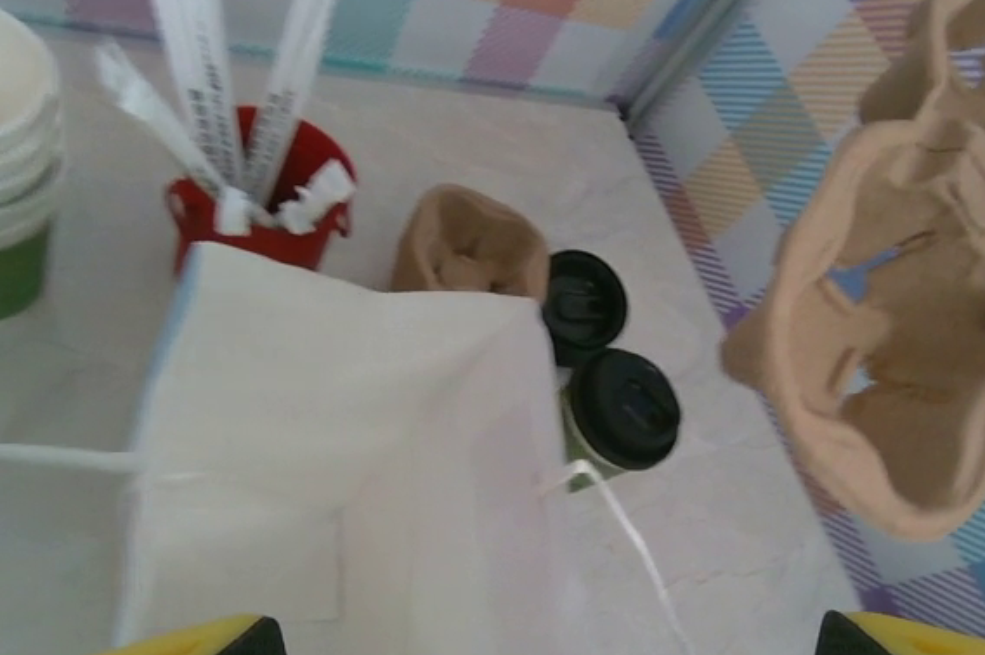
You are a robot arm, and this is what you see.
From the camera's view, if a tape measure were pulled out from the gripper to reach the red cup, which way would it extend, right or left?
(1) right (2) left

(2) left

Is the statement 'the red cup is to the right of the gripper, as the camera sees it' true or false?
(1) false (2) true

(1) false

